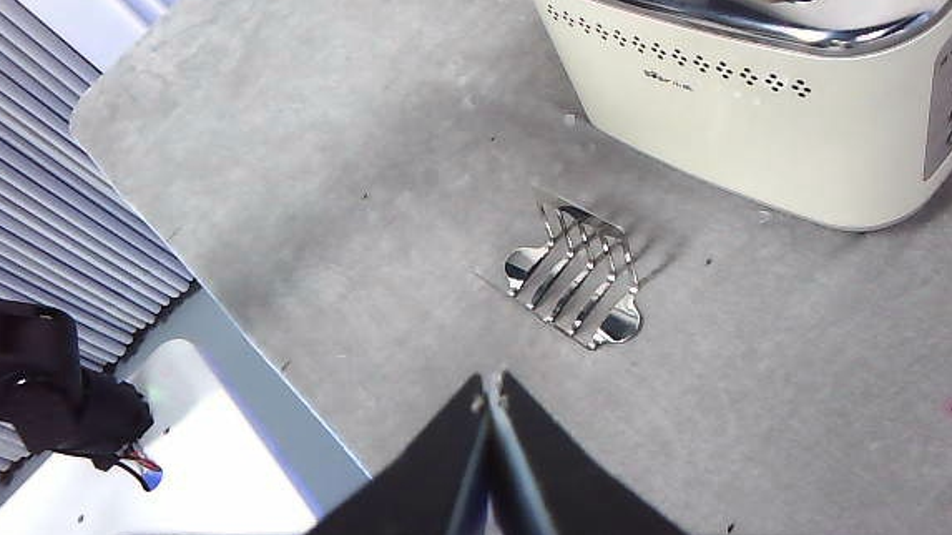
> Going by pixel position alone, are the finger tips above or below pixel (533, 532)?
The finger tips appear above pixel (533, 532) in the frame.
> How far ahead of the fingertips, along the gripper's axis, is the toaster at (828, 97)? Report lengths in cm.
24.5 cm in the pointing direction.
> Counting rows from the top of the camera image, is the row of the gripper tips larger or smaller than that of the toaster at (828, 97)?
The row number is larger for the gripper tips.
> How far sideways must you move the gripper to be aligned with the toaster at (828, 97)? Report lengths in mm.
Roughly 155 mm right for the toaster at (828, 97).
